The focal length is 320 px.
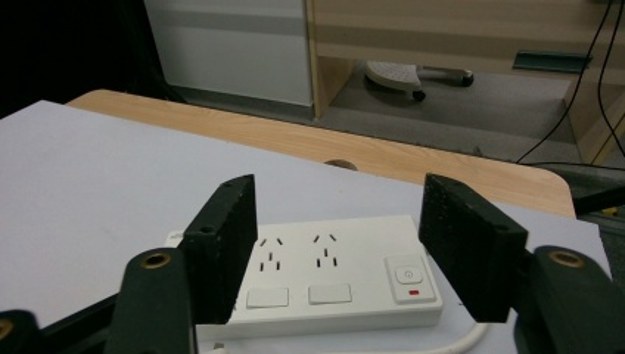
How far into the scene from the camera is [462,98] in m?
1.75

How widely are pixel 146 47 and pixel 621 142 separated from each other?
1973mm

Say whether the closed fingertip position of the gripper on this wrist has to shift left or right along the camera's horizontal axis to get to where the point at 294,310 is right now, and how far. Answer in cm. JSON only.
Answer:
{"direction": "left", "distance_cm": 2.1}

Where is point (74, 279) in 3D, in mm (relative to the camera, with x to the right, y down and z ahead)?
(-207, 89, 277)

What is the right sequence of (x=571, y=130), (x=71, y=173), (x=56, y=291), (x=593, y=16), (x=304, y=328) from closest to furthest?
1. (x=304, y=328)
2. (x=56, y=291)
3. (x=71, y=173)
4. (x=593, y=16)
5. (x=571, y=130)

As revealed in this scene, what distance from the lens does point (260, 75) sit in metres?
1.63

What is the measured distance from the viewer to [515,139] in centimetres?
144.1

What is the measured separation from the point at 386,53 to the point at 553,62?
1.971 feet

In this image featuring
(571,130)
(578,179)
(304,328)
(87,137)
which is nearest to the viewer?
(304,328)

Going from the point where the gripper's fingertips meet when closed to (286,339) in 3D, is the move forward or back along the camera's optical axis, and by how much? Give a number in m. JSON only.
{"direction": "forward", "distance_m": 0.115}

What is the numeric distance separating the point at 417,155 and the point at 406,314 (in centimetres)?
23.9

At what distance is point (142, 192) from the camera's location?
358 millimetres

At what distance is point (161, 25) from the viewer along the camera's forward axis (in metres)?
1.66

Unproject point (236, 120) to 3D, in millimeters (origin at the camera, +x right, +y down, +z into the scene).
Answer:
(-119, -92, 510)

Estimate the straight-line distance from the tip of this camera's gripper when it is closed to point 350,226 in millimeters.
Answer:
163

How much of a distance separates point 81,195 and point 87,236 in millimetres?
73

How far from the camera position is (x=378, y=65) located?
6.112 feet

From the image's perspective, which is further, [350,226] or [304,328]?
[350,226]

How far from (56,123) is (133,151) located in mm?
187

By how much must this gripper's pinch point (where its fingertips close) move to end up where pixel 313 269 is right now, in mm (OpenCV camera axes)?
(-7, 61, 129)

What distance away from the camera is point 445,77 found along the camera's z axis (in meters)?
1.95

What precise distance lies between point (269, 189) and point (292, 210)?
42mm

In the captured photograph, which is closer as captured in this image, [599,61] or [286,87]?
[599,61]

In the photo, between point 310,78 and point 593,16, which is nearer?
point 593,16

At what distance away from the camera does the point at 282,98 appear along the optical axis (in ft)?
5.45

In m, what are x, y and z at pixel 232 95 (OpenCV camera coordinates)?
(-0.437, -0.458, 1.771)

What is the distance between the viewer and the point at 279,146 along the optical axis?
0.45 metres
